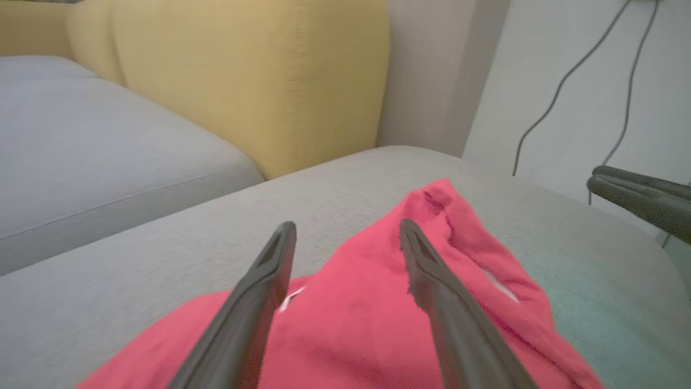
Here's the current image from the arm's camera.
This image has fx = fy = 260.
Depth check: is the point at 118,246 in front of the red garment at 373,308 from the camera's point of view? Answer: no
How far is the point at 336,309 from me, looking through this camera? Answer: 12.5 cm
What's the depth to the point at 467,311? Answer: 6.5 cm
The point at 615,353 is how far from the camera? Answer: 18.2 cm
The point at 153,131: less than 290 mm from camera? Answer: no
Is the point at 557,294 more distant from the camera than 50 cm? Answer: no
